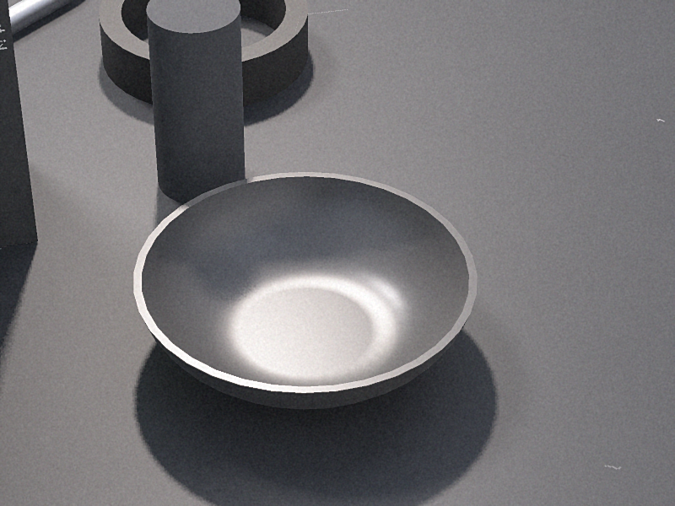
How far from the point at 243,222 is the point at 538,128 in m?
0.16

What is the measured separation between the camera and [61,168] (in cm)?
74.6

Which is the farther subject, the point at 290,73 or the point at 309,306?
the point at 290,73

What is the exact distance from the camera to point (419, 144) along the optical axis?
0.76m

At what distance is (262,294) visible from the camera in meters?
0.68

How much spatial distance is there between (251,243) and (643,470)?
180mm

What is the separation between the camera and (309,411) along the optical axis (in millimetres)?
632

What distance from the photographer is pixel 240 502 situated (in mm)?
597

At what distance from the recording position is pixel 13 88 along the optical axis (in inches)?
25.91

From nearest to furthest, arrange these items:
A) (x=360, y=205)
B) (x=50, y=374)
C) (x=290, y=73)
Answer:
(x=50, y=374)
(x=360, y=205)
(x=290, y=73)

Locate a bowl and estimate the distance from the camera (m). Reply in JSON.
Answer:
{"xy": [305, 288], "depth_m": 0.679}

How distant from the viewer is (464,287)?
0.65 metres

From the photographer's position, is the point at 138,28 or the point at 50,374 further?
the point at 138,28

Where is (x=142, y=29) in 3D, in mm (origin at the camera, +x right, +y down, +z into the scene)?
(-94, -107, 834)

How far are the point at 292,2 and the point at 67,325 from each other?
21.8 centimetres

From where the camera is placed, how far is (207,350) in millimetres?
648

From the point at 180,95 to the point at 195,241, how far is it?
6.1cm

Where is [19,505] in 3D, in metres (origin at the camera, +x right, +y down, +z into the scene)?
(-0.109, 0.086, 0.595)
